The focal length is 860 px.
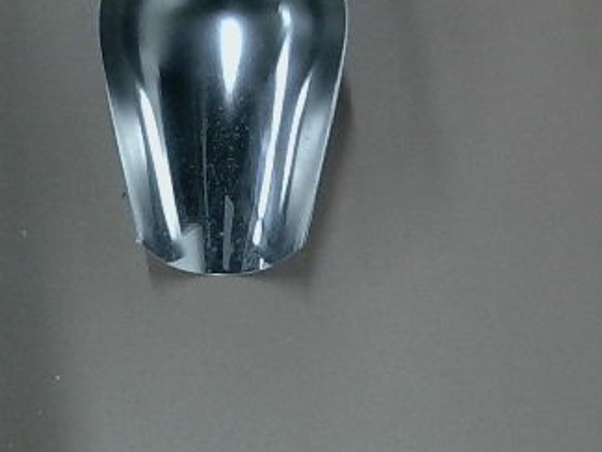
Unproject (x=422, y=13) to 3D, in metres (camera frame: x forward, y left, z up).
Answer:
(0.379, -0.051, 0.090)

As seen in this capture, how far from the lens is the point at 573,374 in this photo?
376 mm

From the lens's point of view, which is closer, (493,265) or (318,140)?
(318,140)

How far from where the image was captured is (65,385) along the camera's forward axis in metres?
0.356

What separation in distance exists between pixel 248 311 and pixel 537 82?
15.8cm

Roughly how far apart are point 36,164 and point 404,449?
199 millimetres

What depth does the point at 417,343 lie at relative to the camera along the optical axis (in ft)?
1.216

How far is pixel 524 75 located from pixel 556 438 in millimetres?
155

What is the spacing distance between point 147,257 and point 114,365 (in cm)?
4.8

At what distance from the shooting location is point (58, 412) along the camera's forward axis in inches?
13.99

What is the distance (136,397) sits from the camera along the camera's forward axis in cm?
35.9

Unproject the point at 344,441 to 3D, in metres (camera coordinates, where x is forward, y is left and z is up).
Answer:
(0.365, -0.019, -0.092)

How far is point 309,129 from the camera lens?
0.342m

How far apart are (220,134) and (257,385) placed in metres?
0.108

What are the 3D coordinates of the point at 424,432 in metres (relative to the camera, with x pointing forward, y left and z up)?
(0.369, -0.052, -0.088)

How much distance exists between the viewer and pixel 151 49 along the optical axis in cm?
33.0

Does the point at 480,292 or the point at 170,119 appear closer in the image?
the point at 170,119

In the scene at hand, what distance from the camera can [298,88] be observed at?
33.9 cm

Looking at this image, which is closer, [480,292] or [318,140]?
[318,140]

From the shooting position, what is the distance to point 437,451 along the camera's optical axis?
0.369m

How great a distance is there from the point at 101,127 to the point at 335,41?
106mm
